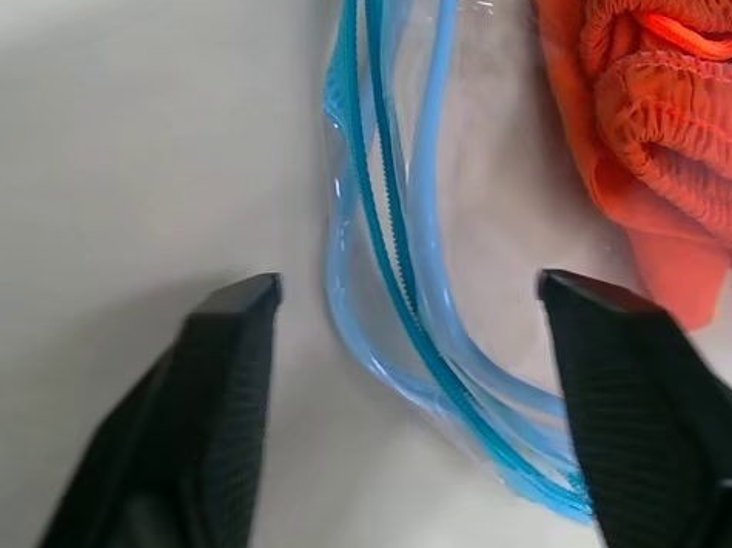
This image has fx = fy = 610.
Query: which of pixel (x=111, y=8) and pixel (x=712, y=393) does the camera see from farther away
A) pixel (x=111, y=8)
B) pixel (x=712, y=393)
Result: A
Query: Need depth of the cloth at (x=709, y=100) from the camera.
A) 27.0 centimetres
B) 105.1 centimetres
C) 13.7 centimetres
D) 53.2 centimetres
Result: C
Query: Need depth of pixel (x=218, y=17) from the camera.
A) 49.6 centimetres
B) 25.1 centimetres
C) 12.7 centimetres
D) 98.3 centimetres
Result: C
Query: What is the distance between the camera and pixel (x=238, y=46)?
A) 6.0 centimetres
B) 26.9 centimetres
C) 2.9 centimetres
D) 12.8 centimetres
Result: D
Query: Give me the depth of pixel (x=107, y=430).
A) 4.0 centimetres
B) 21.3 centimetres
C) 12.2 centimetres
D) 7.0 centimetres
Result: D
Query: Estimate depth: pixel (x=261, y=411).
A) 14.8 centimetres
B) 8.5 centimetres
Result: B
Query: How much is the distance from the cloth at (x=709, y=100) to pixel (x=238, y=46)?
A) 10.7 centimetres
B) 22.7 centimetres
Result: A
